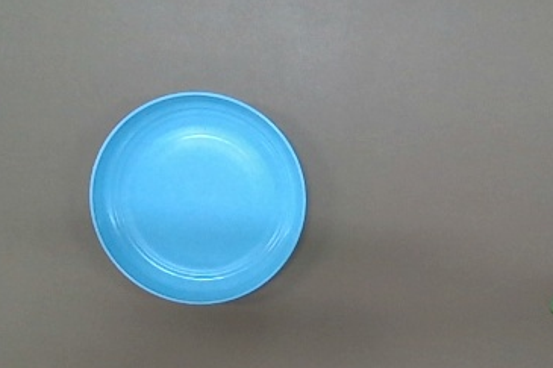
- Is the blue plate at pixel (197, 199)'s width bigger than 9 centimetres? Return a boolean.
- True
